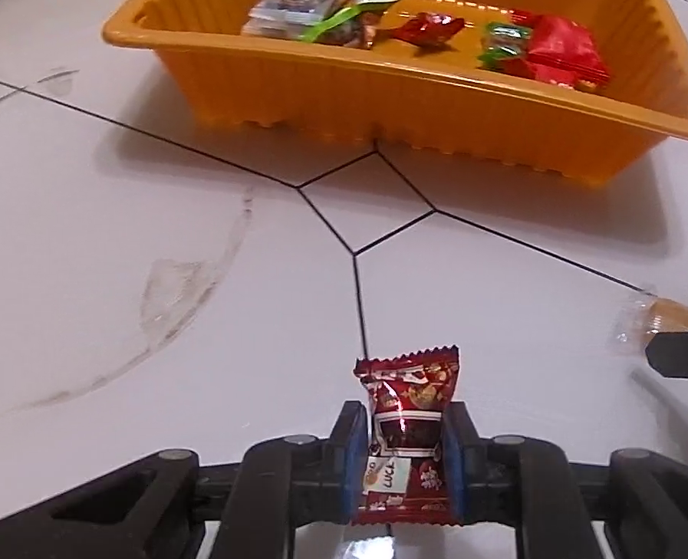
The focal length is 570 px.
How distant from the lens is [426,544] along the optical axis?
0.569 ft

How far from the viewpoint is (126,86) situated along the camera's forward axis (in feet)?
0.977

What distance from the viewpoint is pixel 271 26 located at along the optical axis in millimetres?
302

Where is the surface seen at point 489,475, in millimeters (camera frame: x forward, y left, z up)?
(98, -26, -36)

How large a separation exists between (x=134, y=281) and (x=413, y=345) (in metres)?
0.116

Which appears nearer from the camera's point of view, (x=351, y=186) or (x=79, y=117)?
(x=351, y=186)

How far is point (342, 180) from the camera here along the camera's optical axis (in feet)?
0.854

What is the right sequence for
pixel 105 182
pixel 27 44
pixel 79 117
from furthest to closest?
pixel 27 44, pixel 79 117, pixel 105 182

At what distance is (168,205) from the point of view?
0.249m

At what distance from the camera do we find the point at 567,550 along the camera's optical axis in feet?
0.206

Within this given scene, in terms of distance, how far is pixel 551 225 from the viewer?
0.250 metres

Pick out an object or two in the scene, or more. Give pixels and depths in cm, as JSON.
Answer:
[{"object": "orange tray", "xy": [192, 13], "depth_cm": 26.8}, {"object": "pale table", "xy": [39, 220], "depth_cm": 24.3}, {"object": "dark red snack packet", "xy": [407, 442], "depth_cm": 14.9}]

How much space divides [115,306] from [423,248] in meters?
0.130

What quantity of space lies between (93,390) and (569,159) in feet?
0.746

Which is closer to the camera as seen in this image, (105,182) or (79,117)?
(105,182)

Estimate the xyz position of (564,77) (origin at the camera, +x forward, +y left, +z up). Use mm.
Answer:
(265, -111, 105)

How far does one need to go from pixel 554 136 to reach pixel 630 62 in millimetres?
98

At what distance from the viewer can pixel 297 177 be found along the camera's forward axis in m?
0.260
